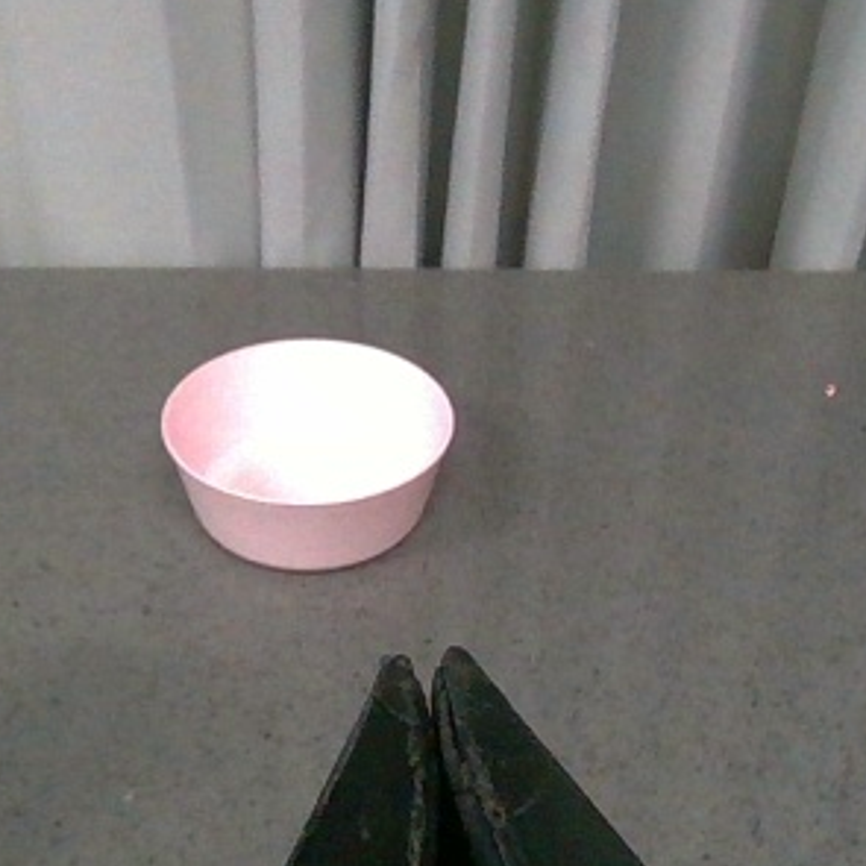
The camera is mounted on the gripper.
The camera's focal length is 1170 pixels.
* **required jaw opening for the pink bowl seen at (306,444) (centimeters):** 11.3
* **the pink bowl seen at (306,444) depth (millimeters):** 536
